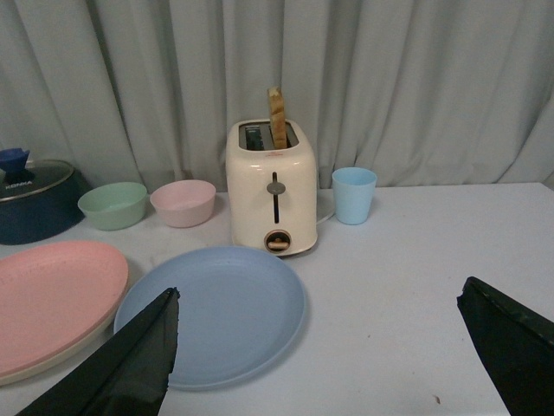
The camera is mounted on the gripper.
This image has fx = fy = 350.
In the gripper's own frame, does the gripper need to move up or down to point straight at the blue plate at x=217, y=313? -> down
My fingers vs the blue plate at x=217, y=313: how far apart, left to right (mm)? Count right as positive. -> -85
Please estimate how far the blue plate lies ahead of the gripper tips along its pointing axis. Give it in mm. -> 239
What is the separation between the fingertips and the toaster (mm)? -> 379
